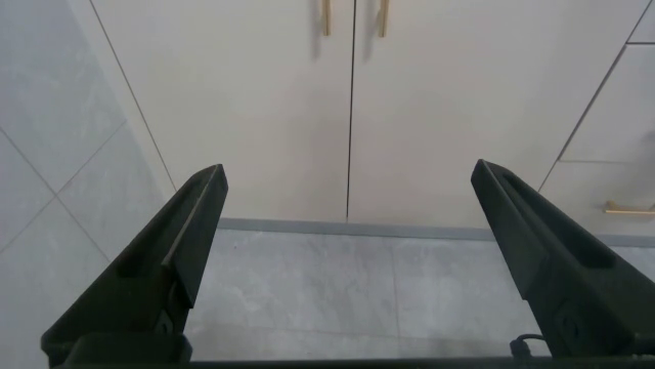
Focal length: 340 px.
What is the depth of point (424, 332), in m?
0.716
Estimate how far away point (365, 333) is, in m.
0.718
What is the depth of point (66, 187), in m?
0.502
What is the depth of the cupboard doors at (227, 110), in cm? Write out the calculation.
Real size: about 38.0 cm
Opposite edges: (142, 110), (348, 110)
Apparent size = 348 - 142 = 206 px
Depth = focal length * real size / apparent size = 340 * 38.0 / 206 = 62.7 cm
